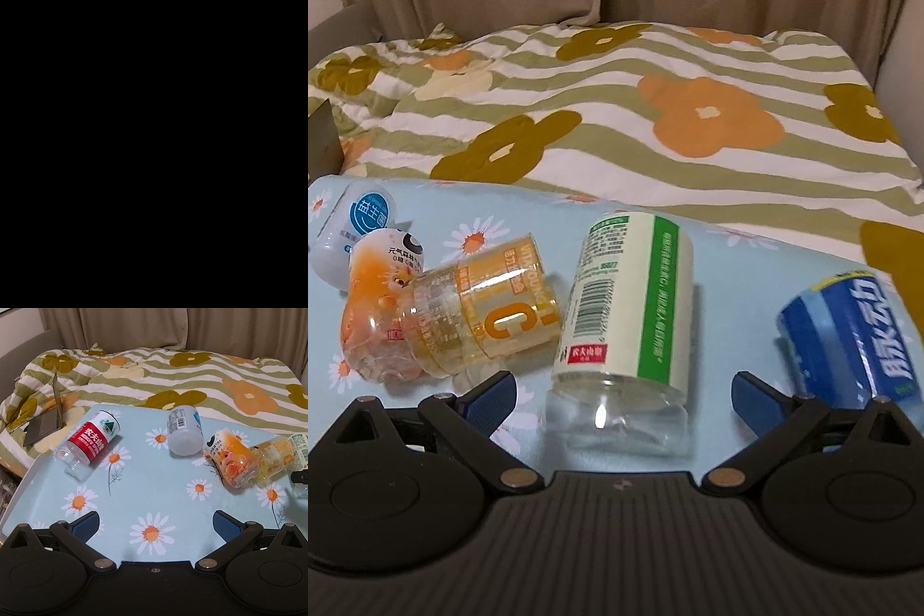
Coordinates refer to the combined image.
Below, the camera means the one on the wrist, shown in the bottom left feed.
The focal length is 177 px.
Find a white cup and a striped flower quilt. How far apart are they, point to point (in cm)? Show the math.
White cup: at (184, 430), depth: about 27.0 cm
Striped flower quilt: at (183, 376), depth: about 82.2 cm
Gap in the image plane: about 44.8 cm
Depth gap = 82.2 - 27.0 = 55.2 cm
Total distance = sqrt(gap in the image plane^2 + depth gap^2) = sqrt(44.8^2 + 55.2^2) = 71.1 cm
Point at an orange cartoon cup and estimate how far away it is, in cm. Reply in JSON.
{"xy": [230, 460], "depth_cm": 23.7}
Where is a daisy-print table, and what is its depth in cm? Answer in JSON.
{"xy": [150, 488], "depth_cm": 28.3}
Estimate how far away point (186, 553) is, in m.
0.221
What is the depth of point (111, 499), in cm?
27.7
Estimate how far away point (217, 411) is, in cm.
60.1
